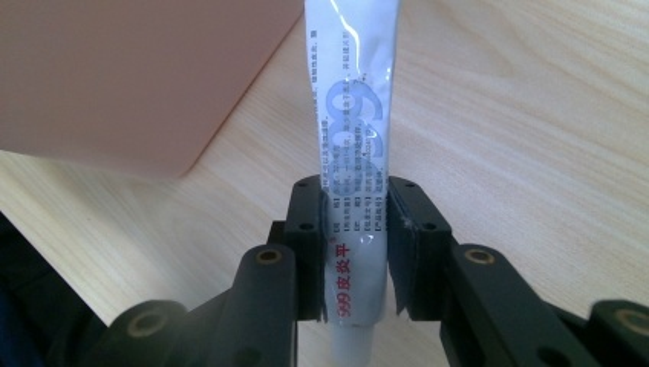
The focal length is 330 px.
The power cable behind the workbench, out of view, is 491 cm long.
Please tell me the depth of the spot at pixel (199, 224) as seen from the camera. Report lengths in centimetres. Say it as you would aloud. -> Nineteen centimetres
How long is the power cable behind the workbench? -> The power cable is 491 cm long.
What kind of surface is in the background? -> It is a light-coloured surface with a wood grain, like a table or desk.
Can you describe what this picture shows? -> A black gripper holds a white tube with blue and red printing above a light wood-grain surface, with a flat pinkish-brown object at the upper left.
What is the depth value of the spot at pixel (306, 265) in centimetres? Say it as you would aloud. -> Eight centimetres
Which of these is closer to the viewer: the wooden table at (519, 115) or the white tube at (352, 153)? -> The white tube
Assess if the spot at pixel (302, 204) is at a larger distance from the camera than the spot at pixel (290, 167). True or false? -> False
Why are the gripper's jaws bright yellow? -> The gripper's jaws are black, not yellow.
